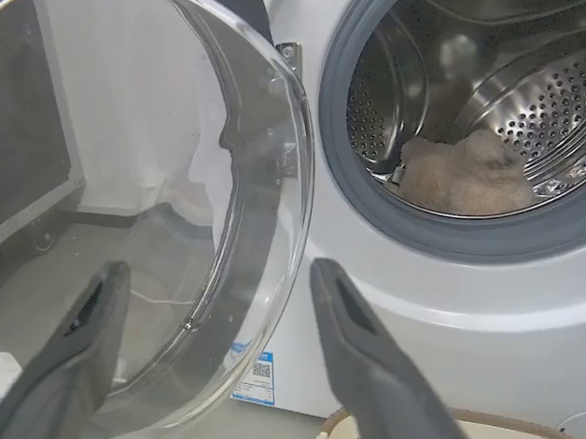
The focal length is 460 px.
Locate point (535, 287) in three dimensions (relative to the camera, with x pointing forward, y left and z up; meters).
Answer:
(0.539, -0.265, -0.077)

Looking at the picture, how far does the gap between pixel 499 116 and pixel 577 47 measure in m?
0.137

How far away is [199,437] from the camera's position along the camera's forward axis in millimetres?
673

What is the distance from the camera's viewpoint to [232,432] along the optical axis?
2.251 feet

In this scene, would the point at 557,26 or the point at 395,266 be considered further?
the point at 557,26

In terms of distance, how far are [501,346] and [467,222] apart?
15.0 centimetres

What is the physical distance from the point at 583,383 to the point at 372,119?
1.687ft

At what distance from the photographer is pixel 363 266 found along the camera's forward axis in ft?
1.875

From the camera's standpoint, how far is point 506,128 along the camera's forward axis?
791 mm

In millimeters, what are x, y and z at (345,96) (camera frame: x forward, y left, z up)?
(486, -52, 125)

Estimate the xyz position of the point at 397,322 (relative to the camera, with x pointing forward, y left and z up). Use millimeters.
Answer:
(572, -126, -126)

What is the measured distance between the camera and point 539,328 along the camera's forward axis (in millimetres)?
541

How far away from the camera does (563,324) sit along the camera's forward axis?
1.749 feet

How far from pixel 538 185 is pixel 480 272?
0.161 m

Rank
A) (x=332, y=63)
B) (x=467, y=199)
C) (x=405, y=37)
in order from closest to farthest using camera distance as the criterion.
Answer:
(x=332, y=63) → (x=467, y=199) → (x=405, y=37)

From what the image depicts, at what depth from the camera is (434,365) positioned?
1.945ft

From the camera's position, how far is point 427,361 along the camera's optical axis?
0.591 meters

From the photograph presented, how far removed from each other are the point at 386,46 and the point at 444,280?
17.16 inches

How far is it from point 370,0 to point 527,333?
39.7cm

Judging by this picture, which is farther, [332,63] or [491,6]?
[491,6]

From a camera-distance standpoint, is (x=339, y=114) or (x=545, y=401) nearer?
(x=339, y=114)

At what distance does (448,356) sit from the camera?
58.2 centimetres

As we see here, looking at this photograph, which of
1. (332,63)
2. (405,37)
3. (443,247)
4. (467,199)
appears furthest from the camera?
(405,37)
